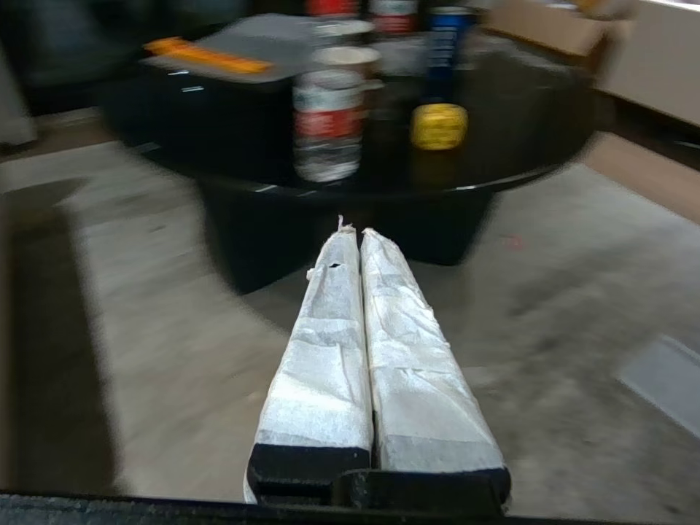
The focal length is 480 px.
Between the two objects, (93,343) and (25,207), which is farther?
(25,207)

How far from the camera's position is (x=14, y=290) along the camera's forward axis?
1024 millimetres

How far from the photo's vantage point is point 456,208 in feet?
3.44

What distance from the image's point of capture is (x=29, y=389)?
2.748 ft

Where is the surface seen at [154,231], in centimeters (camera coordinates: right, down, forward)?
(-52.6, -8.3, 122.7)

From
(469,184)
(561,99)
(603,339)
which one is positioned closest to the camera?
(469,184)

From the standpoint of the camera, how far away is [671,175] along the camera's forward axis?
155.3cm

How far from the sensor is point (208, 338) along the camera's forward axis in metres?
0.95

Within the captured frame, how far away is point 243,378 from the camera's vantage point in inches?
34.81

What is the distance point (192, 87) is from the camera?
0.86m

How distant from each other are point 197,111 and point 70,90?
1.35m

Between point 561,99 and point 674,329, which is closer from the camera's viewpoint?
point 561,99

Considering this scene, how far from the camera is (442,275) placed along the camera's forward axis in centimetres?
112.7

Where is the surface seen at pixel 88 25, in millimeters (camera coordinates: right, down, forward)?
(-966, -874, 1672)

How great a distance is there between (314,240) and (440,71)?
1.427ft

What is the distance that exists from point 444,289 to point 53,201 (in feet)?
3.70

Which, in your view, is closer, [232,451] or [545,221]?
[232,451]

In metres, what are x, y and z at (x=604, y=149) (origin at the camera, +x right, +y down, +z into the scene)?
(0.852, -0.379, 1.664)

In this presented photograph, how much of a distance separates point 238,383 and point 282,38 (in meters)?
0.81

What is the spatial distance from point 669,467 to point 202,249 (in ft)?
3.40

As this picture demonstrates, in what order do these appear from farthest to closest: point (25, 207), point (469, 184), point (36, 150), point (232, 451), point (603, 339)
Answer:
point (36, 150)
point (25, 207)
point (603, 339)
point (232, 451)
point (469, 184)

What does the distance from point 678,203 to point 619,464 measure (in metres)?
0.94

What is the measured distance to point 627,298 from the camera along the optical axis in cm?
110.2
